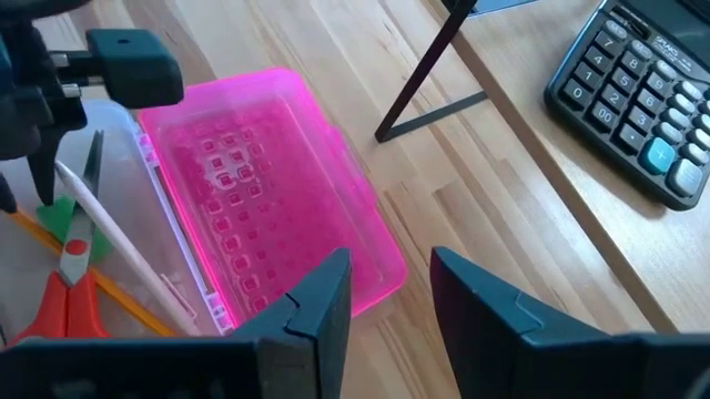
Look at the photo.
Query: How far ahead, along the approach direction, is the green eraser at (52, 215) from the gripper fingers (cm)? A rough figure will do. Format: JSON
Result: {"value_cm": 12}
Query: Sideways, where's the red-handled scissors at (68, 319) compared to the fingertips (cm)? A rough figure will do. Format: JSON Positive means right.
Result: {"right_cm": -19}
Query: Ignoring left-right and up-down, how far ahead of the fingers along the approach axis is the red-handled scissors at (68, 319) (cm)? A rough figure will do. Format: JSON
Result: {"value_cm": 8}
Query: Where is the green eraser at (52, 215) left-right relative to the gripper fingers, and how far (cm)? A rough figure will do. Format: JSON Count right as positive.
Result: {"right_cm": -22}
